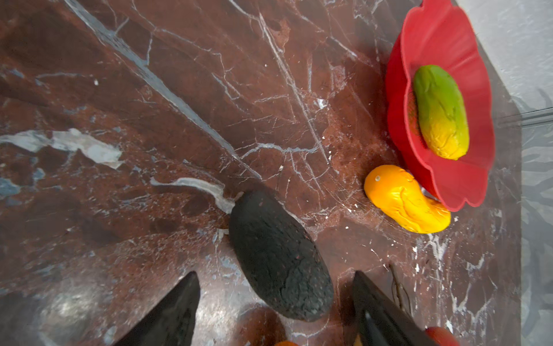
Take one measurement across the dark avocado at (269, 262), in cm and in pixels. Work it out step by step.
True span ≈ 4.6 cm
Endpoints: (245, 276), (311, 239)
Span in pixels = √((311 - 245)² + (276 - 239)²) = 76 px
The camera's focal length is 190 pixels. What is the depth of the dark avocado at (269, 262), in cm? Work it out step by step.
Depth = focal length × true span / span in pixels = 190 × 4.6 / 76 = 11.5 cm
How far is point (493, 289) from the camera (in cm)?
40.5
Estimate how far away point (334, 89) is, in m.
0.208
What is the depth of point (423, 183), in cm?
22.4
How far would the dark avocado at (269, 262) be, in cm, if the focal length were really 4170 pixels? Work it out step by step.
Depth = focal length × true span / span in pixels = 4170 × 4.6 / 76 = 252.4 cm
